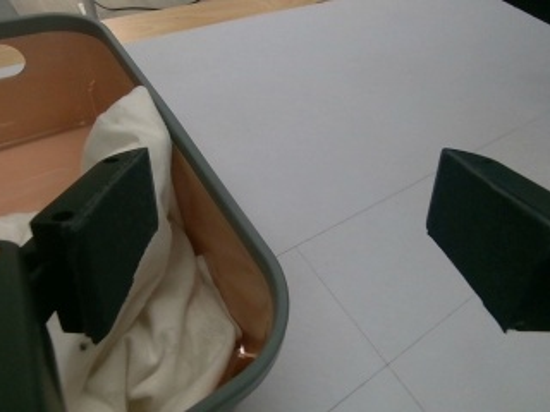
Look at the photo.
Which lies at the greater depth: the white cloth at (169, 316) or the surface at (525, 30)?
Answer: The surface at (525, 30)
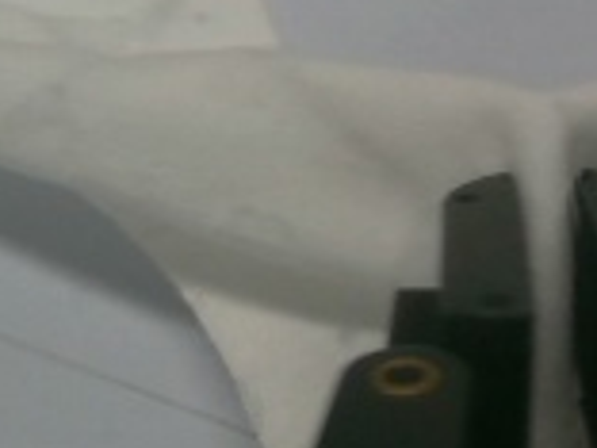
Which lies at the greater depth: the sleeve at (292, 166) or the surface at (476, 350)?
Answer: The sleeve at (292, 166)
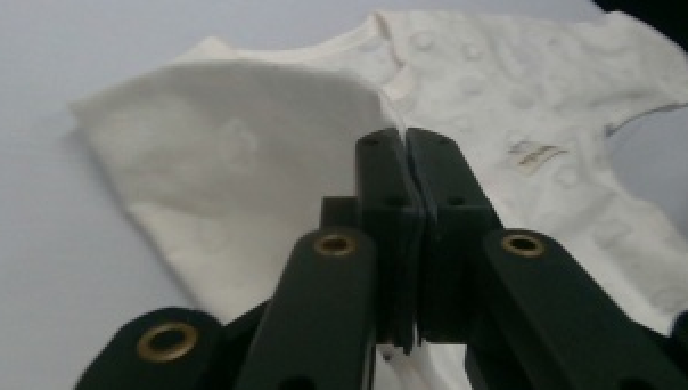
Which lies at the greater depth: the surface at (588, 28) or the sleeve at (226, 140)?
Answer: The surface at (588, 28)
